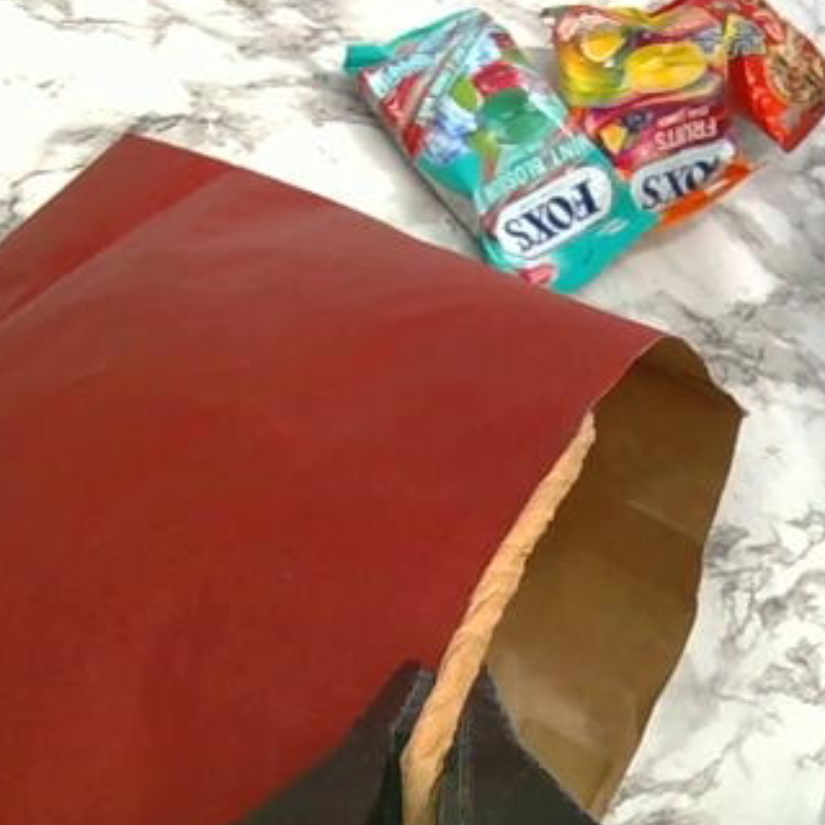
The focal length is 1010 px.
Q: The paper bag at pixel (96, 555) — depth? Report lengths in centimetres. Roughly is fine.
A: Roughly 19 cm from the viewpoint.
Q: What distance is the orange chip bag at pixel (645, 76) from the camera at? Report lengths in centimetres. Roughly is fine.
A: Depth: 62 cm.
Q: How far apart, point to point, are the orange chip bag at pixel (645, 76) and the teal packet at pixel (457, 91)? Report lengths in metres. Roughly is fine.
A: I get 0.15 m.
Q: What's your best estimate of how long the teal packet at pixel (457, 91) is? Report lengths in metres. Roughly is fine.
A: I'd say 0.16 m.
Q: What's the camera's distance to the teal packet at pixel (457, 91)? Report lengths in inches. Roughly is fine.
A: The camera is 21 in from the teal packet at pixel (457, 91).
